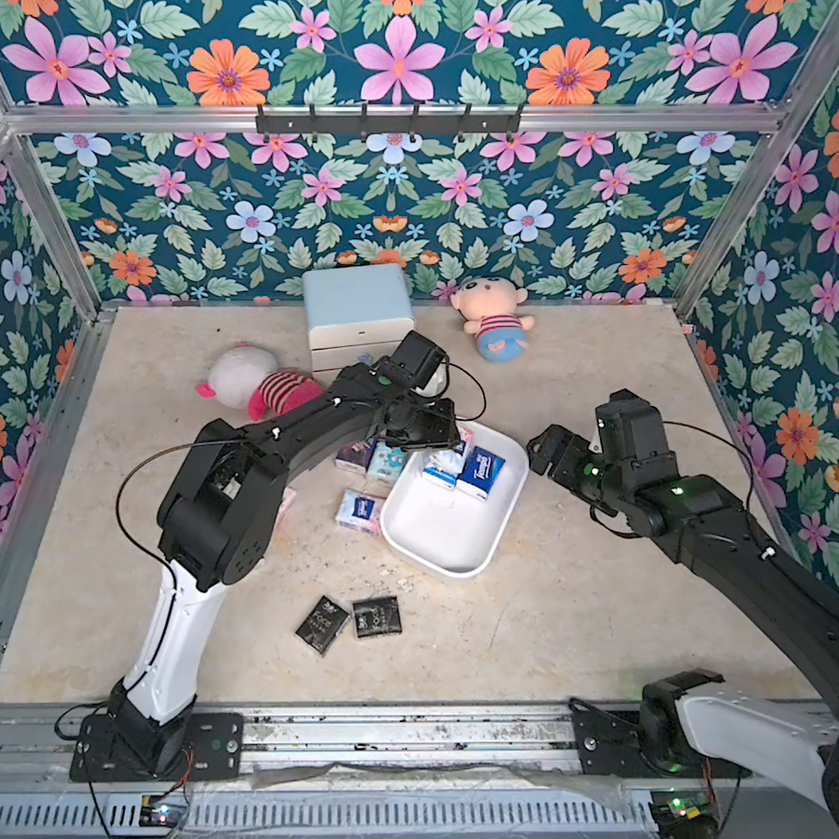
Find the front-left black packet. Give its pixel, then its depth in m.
(325, 618), 0.830 m
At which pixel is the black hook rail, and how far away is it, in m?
(312, 124), 0.939 m
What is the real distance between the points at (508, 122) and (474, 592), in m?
0.69
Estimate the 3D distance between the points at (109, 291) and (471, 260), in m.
0.72
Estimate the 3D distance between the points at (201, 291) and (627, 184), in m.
0.82
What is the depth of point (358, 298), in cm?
101.7
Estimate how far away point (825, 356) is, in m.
0.91
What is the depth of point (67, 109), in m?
0.95
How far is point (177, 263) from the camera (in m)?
1.19
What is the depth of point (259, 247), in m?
1.17
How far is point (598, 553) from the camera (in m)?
0.92
